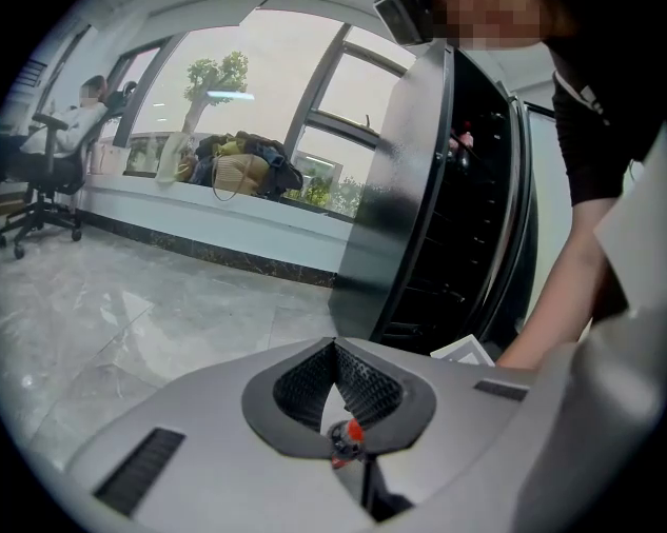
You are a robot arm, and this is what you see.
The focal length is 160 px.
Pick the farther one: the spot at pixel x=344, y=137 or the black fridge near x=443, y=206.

The spot at pixel x=344, y=137 is further.

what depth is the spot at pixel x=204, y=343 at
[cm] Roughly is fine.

The camera is 32 centimeters from the spot at pixel x=204, y=343.

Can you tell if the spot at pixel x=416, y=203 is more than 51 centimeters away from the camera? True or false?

false

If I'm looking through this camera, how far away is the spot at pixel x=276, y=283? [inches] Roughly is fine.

It's about 31 inches away.

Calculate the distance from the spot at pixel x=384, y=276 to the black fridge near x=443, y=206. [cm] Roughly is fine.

I'd say 29 centimeters.

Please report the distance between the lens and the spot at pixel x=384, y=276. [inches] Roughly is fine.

It's about 13 inches away.

